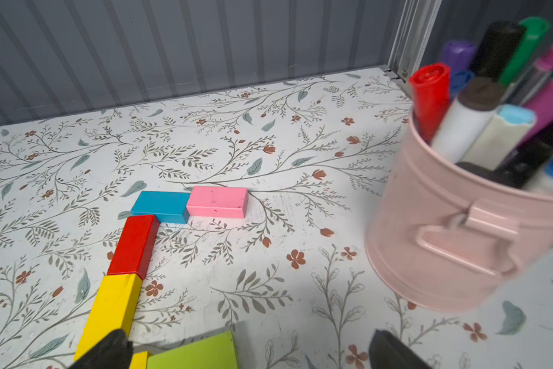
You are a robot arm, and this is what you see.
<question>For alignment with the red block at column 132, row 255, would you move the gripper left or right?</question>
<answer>The red block at column 132, row 255? left.</answer>
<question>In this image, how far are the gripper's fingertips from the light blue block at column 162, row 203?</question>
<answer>Roughly 20.2 cm.</answer>
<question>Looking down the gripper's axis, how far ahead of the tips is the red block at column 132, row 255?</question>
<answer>12.0 cm in the pointing direction.</answer>
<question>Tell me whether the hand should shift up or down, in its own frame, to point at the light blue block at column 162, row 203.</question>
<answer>Move the gripper down.</answer>
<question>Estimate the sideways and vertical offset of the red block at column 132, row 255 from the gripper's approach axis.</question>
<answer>You'd move 11.0 cm to the left and 5.4 cm down.</answer>
